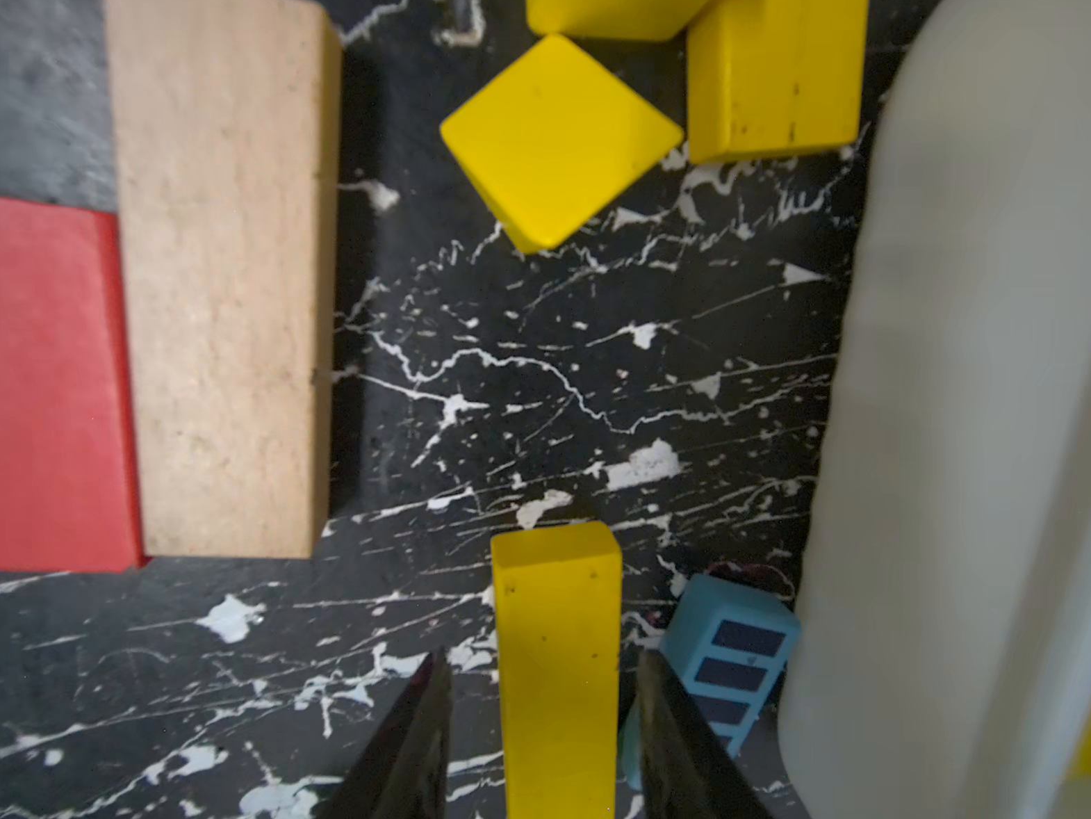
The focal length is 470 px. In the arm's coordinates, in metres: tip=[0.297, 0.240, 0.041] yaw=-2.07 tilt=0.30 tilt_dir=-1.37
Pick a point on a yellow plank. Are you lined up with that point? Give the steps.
Yellow plank: at (554, 569)
Where the gripper would land: (535, 628)
Offset right in the picture ≈ 0.005 m
Offset up in the picture ≈ 0.014 m
Picture right, in the arm's axes = (cos(yaw), sin(yaw)) = (cos(-2.07), sin(-2.07)) = (-0.479, -0.878)
Picture up, in the arm's axes = (-sin(yaw), cos(yaw)) = (0.878, -0.479)
Move = offset right × picture right + offset up × picture up = 0.005 × (-0.479, -0.878) + 0.014 × (0.878, -0.479) = (0.010, -0.011) m
New position = tip + move = (0.297, 0.240) + (0.010, -0.011) = (0.307, 0.229) m
Length of the move = √(0.010² + (-0.011)²) = 0.015 m
Lined up (within 0.02 m)? 0.015 < 0.02, so yes
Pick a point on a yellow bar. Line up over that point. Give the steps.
Yellow bar: at (776, 42)
Where the gripper would land: (535, 628)
Offset right in the picture ≈ 0.044 m
Offset up in the picture ≈ 0.111 m
Picture right, in the arm's axes = (cos(yaw), sin(yaw)) = (cos(-2.07), sin(-2.07)) = (-0.479, -0.878)
Picture up, in the arm's axes = (-sin(yaw), cos(yaw)) = (0.878, -0.479)
Move = offset right × picture right + offset up × picture up = 0.044 × (-0.479, -0.878) + 0.111 × (0.878, -0.479) = (0.076, -0.092) m
New position = tip + move = (0.297, 0.240) + (0.076, -0.092) = (0.373, 0.148) m
Length of the move = √(0.076² + (-0.092)²) = 0.119 m
Lined up before moving (within 0.02 m)? 0.119 ≥ 0.02, so no
